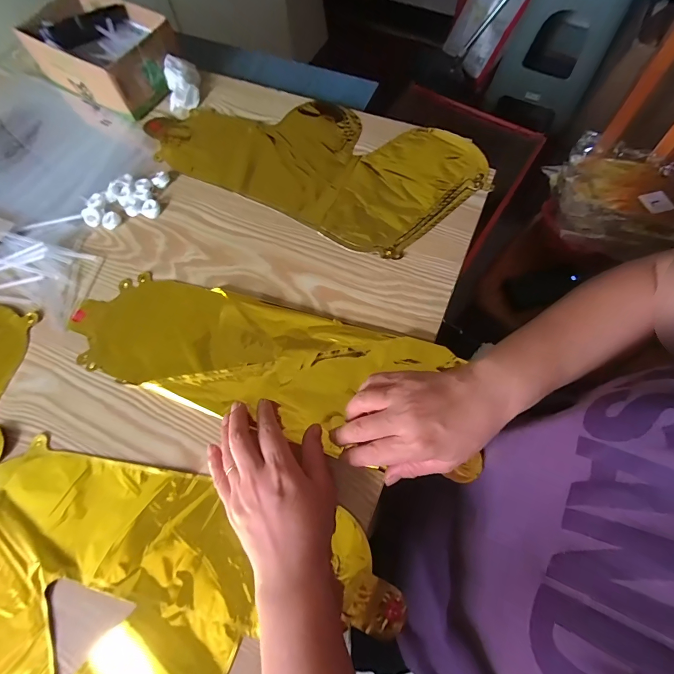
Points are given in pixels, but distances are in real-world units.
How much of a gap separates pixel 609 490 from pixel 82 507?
1.349 ft

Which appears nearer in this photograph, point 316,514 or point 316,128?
point 316,514

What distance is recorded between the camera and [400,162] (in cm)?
44.6

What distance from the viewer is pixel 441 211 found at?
42.3cm

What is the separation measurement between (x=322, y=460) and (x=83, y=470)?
9.07 inches

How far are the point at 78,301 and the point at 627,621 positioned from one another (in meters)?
0.522

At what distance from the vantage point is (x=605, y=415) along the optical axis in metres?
0.212

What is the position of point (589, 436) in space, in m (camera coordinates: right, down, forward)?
(0.157, 0.062, 0.215)

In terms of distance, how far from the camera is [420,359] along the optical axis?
1.130 feet

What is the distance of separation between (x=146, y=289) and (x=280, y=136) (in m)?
0.280

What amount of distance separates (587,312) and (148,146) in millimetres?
574

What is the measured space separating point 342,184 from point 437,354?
0.248 meters

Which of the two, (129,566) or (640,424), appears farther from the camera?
(129,566)

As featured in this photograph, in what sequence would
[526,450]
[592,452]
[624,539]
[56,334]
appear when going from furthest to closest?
[56,334] > [526,450] > [592,452] > [624,539]

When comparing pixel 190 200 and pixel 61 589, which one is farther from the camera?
pixel 190 200

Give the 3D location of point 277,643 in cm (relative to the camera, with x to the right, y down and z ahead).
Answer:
(-3.9, 20.1, 22.6)

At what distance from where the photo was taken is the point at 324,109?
500mm

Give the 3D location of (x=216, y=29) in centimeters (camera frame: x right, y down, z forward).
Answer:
(-42.3, -108.5, 121.5)

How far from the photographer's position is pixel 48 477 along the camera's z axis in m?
0.326

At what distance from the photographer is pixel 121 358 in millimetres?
365

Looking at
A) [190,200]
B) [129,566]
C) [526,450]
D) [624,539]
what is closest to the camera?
[624,539]

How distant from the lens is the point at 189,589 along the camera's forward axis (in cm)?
29.1

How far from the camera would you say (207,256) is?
16.35 inches
